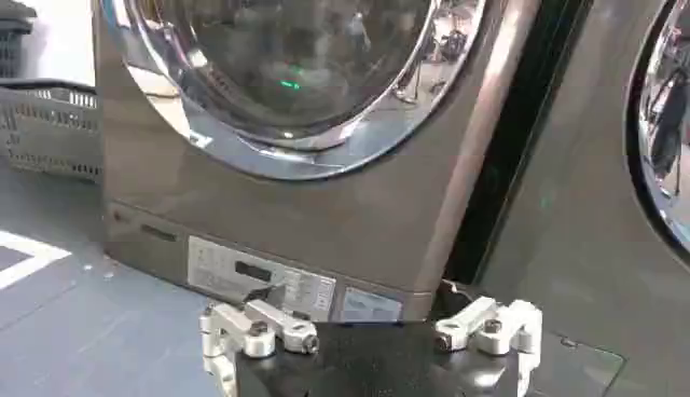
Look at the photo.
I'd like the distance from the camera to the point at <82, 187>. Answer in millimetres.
928 mm.
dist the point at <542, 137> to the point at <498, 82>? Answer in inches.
4 in.
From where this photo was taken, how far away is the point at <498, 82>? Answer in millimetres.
497 mm.
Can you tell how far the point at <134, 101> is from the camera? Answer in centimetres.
62 cm.
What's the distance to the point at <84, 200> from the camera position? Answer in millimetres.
872 mm.
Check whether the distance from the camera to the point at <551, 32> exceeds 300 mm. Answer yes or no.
Yes.
